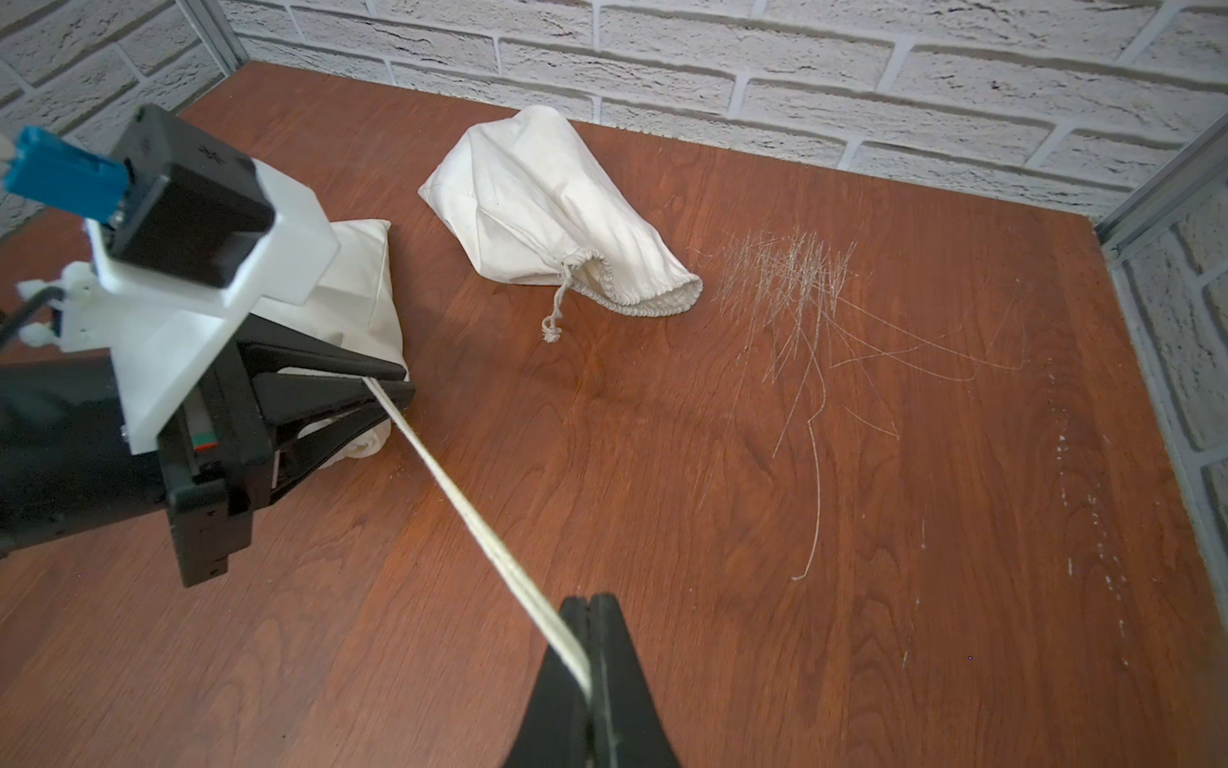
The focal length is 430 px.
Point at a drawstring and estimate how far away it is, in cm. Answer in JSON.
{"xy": [552, 331], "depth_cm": 37.6}
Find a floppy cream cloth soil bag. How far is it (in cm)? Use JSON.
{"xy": [543, 222], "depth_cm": 31.5}
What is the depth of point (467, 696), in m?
0.263
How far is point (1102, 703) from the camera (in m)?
0.254
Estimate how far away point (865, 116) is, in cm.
46.7
